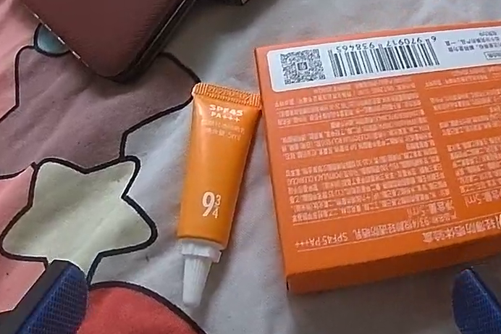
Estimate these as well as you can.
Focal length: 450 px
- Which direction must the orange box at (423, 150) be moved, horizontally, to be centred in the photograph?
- left
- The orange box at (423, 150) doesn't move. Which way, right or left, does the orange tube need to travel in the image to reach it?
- right
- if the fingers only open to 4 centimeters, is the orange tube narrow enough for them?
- yes
